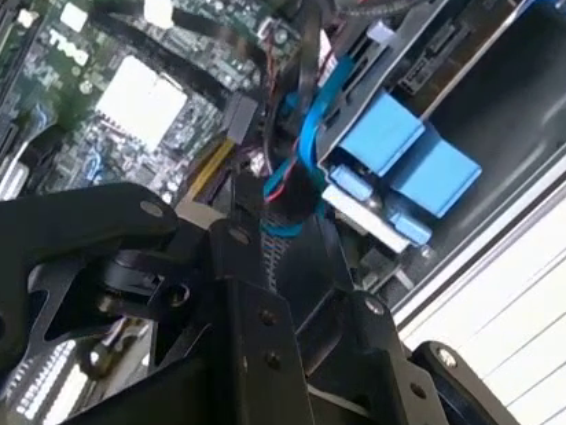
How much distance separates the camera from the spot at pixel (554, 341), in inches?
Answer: 17.3 in
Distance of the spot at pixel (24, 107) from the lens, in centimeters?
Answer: 34.8 cm
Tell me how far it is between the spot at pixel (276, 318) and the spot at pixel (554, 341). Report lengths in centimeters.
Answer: 42.0 cm
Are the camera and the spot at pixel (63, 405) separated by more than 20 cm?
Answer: Yes
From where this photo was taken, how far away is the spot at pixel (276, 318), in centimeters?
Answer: 9.2 cm
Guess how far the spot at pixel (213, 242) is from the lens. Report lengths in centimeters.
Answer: 11.1 cm
